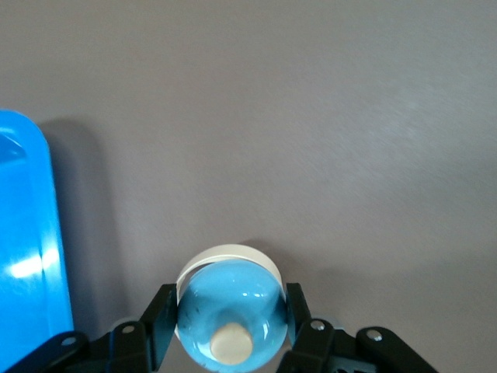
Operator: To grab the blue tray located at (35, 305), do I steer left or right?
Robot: left
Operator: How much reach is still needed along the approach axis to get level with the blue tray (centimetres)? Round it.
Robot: 4 cm
